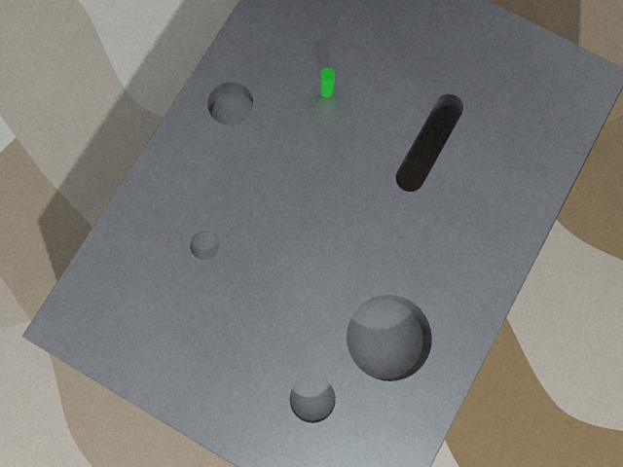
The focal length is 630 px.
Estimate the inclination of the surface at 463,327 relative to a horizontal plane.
0 degrees

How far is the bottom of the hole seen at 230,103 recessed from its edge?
0.010 meters

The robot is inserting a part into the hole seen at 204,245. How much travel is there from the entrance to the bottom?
0.004 meters

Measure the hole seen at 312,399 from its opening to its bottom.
0.008 meters

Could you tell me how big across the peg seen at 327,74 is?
0.005 meters

